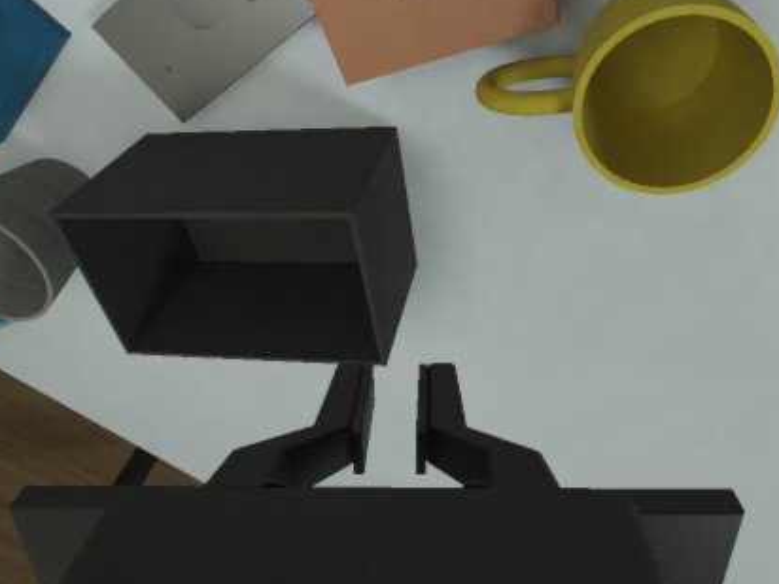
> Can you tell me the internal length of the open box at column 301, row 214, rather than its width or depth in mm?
148
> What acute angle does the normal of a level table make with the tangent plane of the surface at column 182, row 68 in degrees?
89
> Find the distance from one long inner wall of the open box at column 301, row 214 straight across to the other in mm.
89
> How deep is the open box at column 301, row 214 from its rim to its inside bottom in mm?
86
